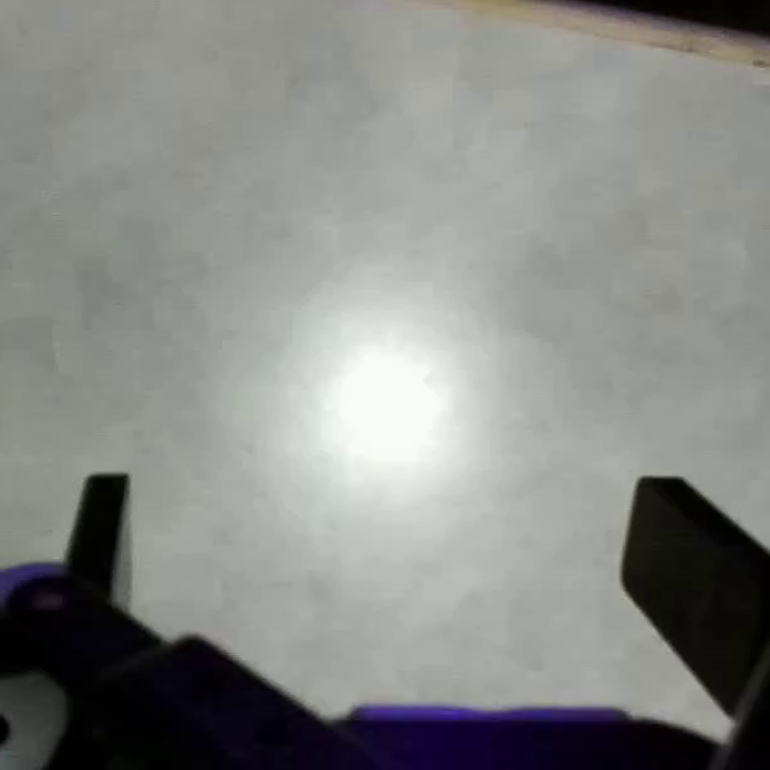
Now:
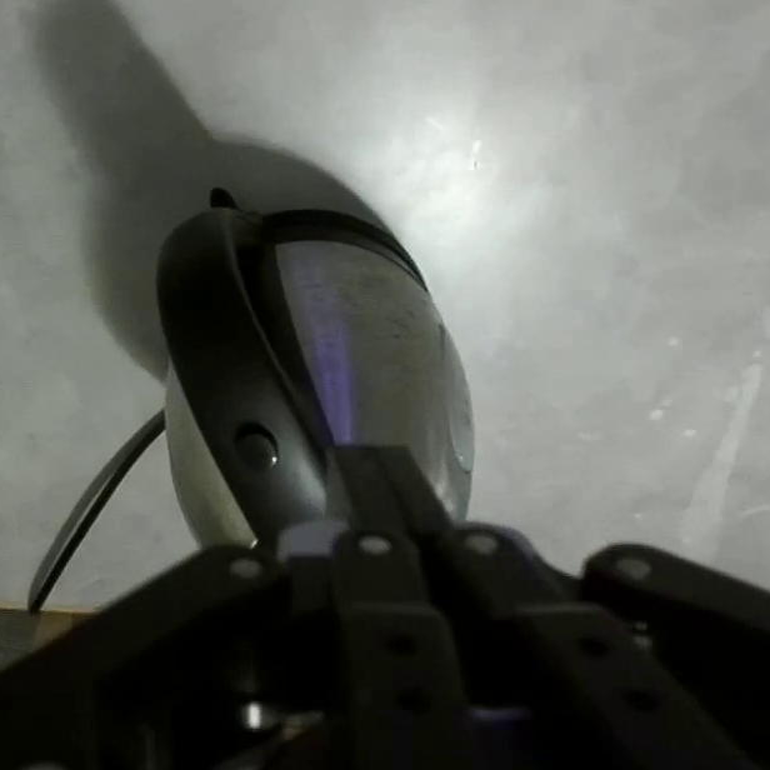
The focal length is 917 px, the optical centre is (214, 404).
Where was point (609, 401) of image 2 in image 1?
out of view
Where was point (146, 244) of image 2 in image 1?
out of view
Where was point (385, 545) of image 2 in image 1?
on the gripper
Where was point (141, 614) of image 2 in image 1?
on the gripper
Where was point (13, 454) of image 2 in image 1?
out of view
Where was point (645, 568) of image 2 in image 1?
on the gripper
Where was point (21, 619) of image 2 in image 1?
out of view
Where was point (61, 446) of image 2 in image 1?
out of view
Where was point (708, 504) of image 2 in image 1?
out of view
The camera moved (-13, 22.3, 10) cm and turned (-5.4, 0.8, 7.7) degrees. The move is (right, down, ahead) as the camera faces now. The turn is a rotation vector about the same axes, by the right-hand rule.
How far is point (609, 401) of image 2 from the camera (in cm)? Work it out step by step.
Same point in image 1: out of view, so can't triangulate
Estimated depth ≈ 58.7 cm
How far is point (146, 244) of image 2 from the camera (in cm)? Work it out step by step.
Same point in image 1: out of view, so can't triangulate
Estimated depth ≈ 53.4 cm
